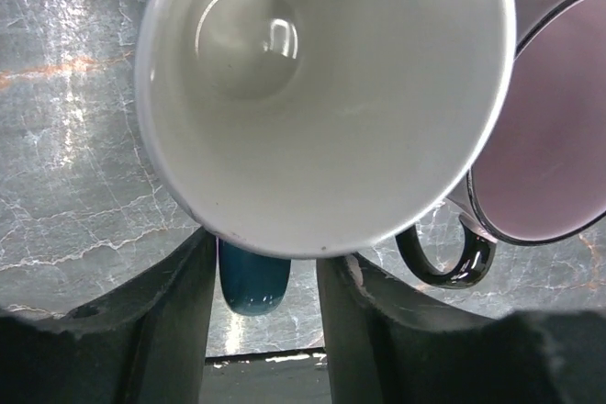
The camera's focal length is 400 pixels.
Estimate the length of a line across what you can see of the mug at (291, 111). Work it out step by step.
Physical span ≈ 7.5 cm
Edges: (138, 111), (499, 111)
Span in pixels = 499 - 138 = 361 px
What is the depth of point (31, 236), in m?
0.182
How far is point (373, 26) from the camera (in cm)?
10.8
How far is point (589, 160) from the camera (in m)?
0.156
